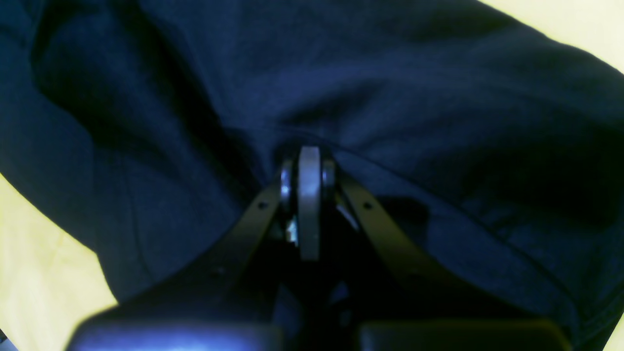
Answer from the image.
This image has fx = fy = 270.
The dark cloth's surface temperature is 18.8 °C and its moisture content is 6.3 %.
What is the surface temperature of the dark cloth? The dark cloth's surface temperature is 18.8 °C.
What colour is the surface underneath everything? The surface is a pale cream yellow.
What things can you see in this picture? A crumpled piece of fabric lies on a pale surface, with a dark gripper in front of it.
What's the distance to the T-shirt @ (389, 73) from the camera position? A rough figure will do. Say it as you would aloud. one hundred twenty millimetres
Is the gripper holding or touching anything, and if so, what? It seems to be touching the cloth
